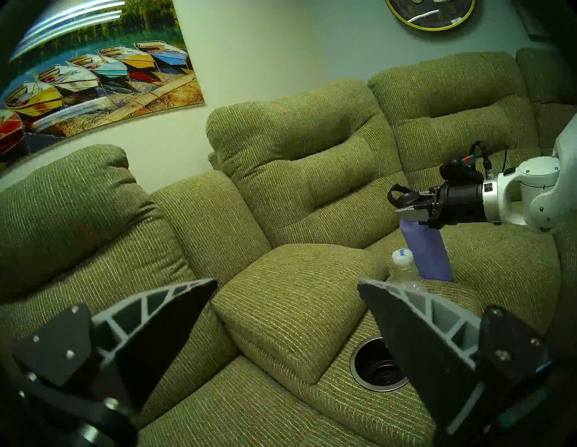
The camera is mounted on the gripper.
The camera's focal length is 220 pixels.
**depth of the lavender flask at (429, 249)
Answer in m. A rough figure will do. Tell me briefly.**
Somewhere near 0.42 metres.

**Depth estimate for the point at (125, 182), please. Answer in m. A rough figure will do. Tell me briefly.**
About 0.51 metres.

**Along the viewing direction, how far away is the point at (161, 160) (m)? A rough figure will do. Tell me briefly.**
Looks like 0.89 metres.

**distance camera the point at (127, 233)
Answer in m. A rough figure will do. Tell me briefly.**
It's about 0.49 metres away.

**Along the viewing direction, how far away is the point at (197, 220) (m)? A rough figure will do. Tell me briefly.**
The depth is 0.67 metres.

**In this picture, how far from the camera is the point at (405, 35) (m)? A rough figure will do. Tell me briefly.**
Somewhere near 1.11 metres.

